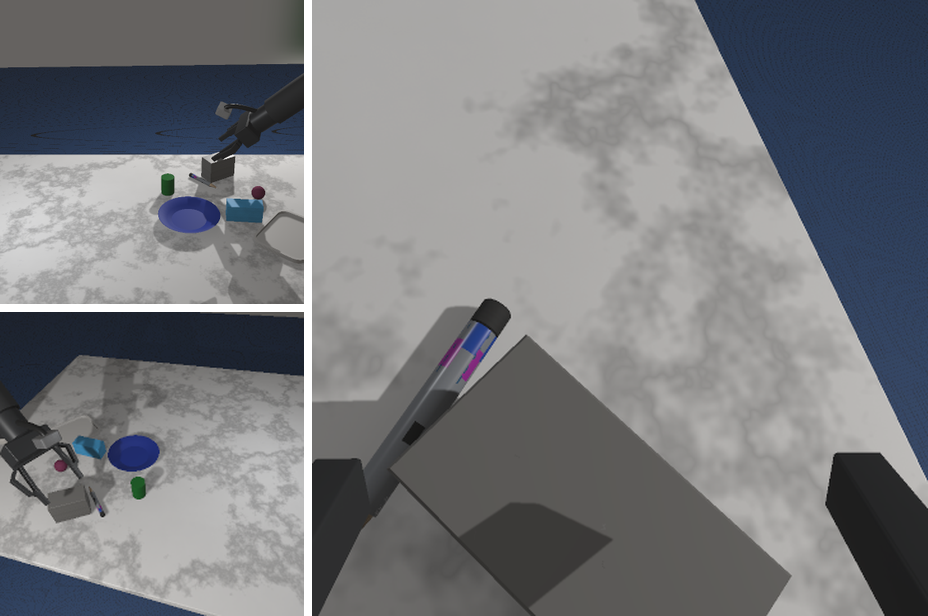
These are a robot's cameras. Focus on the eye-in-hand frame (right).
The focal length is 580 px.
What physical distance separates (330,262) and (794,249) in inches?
8.18

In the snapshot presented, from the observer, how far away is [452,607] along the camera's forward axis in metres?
0.196

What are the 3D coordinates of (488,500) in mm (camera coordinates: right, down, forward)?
(-33, 48, 144)

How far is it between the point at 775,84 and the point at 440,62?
4.364 ft

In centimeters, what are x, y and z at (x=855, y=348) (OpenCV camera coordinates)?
(10.5, 1.8, 26.7)

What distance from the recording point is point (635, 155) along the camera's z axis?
28.5cm

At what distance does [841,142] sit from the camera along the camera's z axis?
55.96 inches

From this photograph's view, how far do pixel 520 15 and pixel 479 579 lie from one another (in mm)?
271

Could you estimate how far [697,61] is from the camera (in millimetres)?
319

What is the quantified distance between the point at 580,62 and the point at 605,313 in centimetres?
14.1

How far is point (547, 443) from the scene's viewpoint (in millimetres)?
153

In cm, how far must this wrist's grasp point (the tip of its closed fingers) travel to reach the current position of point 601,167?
18.6

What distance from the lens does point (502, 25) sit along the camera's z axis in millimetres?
302

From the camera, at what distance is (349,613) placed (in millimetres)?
189

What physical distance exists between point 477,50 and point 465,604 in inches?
9.91

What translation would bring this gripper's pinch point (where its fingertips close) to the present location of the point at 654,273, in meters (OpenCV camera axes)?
(0.020, -0.053, 0.136)

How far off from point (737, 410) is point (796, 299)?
2.44 inches

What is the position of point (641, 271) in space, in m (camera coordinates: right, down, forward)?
(0.009, -0.016, 0.261)

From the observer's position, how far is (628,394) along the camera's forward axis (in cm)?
23.7

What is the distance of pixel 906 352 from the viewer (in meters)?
1.225
